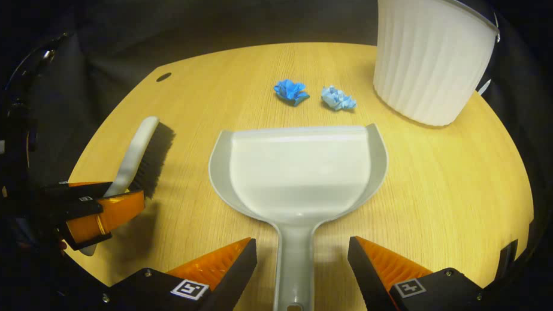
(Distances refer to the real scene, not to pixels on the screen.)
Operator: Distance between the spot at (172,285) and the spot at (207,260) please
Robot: 4 centimetres
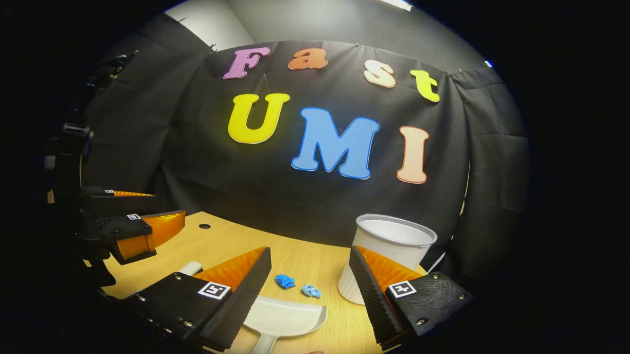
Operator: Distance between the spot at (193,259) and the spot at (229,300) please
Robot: 39 centimetres
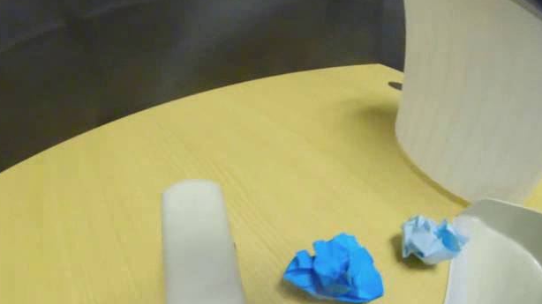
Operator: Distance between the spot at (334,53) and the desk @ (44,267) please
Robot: 67 centimetres
